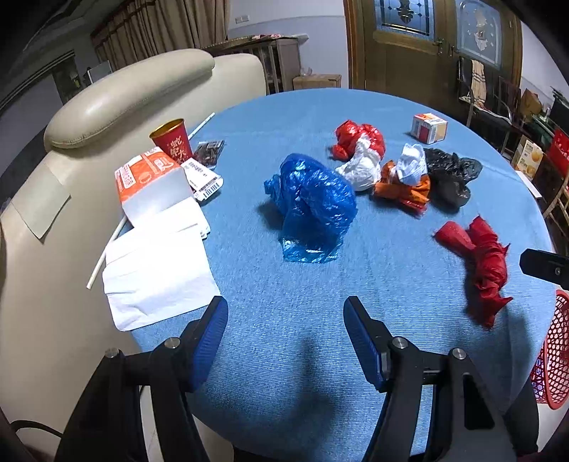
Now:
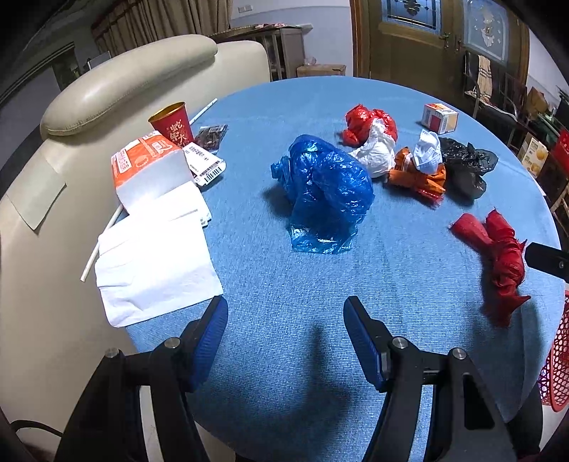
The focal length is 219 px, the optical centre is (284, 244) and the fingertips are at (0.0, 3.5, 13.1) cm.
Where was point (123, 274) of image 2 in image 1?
[130, 282]
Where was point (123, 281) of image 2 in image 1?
[129, 288]
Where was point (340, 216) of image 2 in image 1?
[325, 229]
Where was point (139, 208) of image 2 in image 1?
[144, 221]
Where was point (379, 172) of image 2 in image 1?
[365, 185]
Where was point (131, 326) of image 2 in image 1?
[136, 330]
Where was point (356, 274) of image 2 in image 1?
[342, 281]
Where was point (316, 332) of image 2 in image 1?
[304, 333]
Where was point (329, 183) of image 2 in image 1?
[314, 199]
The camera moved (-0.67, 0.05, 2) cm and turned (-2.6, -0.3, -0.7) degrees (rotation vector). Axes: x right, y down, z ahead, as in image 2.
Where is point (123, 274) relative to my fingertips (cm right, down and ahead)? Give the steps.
Match in image 1: (130, 282)
Lens distortion: too large to triangulate
Depth: about 16.4 cm
Right of the camera: about -15.1 cm
Down from the camera: about 2.8 cm
From the fingertips = (right, down, depth) - fingertips = (-15.1, 2.8, 16.4) - (0.0, 3.5, 13.1) = (-15.1, -0.7, 3.3) cm
Between the fingers? no
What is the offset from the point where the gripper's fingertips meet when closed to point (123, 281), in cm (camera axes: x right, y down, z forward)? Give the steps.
Match in image 1: (129, 288)
Lens distortion: too large to triangulate
Depth: about 16.2 cm
Right of the camera: about -15.1 cm
Down from the camera: about 3.5 cm
From the fingertips = (right, down, depth) - fingertips = (-15.1, 3.5, 16.2) - (0.0, 3.5, 13.1) = (-15.1, 0.0, 3.1) cm
Between the fingers? no
